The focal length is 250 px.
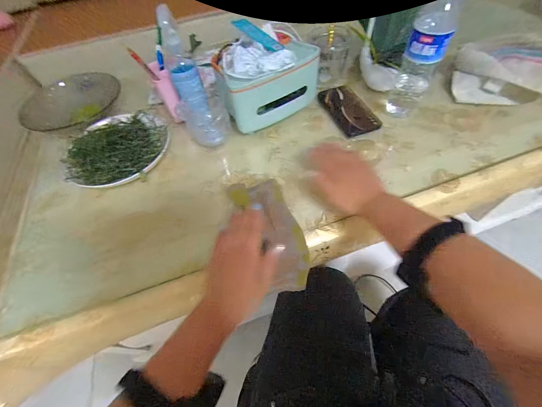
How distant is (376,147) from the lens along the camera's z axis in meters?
0.49

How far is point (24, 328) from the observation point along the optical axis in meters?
0.34

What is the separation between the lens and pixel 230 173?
47.4 centimetres

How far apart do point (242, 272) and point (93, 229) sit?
303mm

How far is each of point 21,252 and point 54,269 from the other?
0.237 feet

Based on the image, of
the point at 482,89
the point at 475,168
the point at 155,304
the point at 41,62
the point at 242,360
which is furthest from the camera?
the point at 41,62

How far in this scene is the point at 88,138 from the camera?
1.581 ft

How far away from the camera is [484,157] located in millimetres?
454

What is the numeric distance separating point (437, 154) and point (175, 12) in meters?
2.02

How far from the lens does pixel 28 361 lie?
36.2 centimetres

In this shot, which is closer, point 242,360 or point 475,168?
point 475,168

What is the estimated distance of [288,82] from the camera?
0.48 m

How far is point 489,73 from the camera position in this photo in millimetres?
518

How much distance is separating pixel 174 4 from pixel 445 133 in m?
1.98

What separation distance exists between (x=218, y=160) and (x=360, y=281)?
1.589 feet

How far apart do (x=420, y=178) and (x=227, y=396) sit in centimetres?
66.0

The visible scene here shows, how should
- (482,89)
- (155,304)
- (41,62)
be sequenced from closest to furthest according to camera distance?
(155,304), (482,89), (41,62)

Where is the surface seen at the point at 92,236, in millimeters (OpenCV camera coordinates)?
(-306, 57, 424)

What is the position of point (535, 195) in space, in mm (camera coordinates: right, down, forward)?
(865, -25, 809)

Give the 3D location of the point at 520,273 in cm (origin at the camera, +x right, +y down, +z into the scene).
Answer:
(21.0, 5.9, 20.9)

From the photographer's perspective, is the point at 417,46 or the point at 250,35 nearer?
the point at 417,46

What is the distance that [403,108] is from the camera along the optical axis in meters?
0.52

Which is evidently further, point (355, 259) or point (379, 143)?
point (355, 259)
